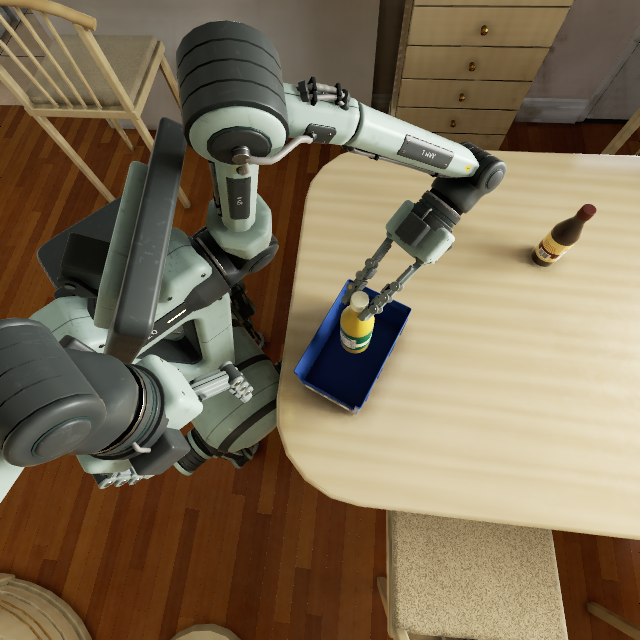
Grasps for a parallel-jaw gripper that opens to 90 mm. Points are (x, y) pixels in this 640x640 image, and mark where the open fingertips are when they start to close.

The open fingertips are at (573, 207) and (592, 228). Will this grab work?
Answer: Yes

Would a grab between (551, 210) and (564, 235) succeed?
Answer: No

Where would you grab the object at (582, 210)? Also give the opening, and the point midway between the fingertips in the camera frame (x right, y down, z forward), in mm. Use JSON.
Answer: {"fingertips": [[567, 217], [592, 222]], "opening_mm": 49, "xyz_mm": [546, -210, 778]}

